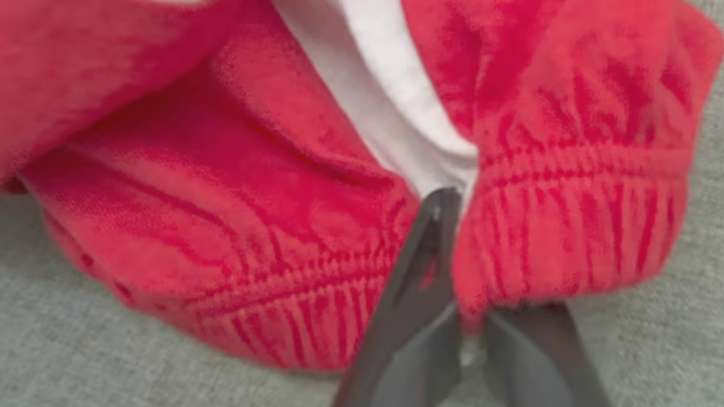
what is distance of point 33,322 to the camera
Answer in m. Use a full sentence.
The camera's distance to point 33,322 comes out to 0.142 meters.

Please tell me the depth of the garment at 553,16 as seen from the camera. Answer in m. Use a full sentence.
Seen from the camera, the garment at 553,16 lies at a depth of 0.090 meters.

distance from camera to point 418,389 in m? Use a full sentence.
The camera sees point 418,389 at a depth of 0.070 meters.

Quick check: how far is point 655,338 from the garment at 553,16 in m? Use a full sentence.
distance from point 655,338 to the garment at 553,16 is roughly 0.055 meters

